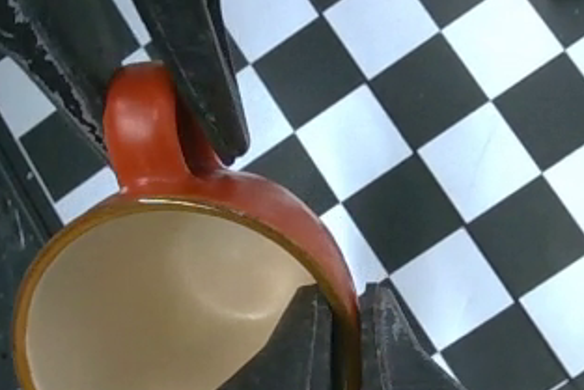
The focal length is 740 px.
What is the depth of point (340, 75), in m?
0.30
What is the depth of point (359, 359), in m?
0.13
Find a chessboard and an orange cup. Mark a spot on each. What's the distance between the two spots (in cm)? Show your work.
Chessboard: pixel (571, 215), depth ≈ 28.6 cm
Orange cup: pixel (168, 284), depth ≈ 15.8 cm
Difference across the image ≈ 12.5 cm
Depth difference = 28.6 − 15.8 = 12.8 cm
Straight-line distance = √(difference across the image² + depth difference²) = √(12.5² + 12.8²) = 17.9 cm
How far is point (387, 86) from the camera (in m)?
0.30
